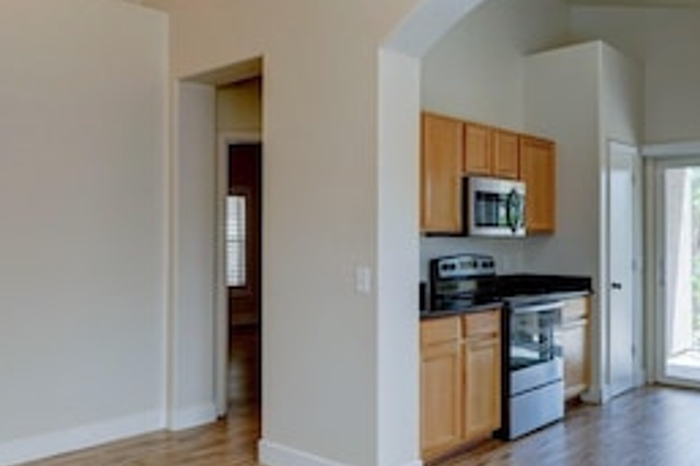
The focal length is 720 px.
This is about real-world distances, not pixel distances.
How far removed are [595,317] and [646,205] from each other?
53.4 inches

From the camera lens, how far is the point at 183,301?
4.87 m

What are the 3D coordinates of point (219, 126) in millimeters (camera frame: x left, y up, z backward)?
(931, 767, -5150)

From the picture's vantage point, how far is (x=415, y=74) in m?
3.80

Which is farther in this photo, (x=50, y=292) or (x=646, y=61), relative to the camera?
(x=646, y=61)

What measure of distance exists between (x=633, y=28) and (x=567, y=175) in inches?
62.5

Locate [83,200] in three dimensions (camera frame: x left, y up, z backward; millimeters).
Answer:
(1633, 205, -4431)

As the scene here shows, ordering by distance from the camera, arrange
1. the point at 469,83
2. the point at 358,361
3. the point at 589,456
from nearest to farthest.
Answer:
1. the point at 358,361
2. the point at 589,456
3. the point at 469,83

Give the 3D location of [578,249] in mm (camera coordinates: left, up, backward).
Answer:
(-1872, -128, -5808)

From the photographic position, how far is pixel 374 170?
359 cm

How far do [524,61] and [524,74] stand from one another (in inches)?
4.4

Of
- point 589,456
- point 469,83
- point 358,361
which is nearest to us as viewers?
point 358,361

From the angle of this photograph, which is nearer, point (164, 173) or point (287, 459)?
point (287, 459)

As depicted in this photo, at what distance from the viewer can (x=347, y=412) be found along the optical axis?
3.74 meters

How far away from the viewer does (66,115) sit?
4.35 metres

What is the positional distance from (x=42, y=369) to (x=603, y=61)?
4.66 metres

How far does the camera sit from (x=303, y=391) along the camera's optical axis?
3962mm

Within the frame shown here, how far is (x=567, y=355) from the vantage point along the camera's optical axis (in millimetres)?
5412

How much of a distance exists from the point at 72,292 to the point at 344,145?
196 cm

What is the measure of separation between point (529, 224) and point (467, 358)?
174cm

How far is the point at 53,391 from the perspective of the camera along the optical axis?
14.2ft

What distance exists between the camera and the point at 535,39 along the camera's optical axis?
6115mm
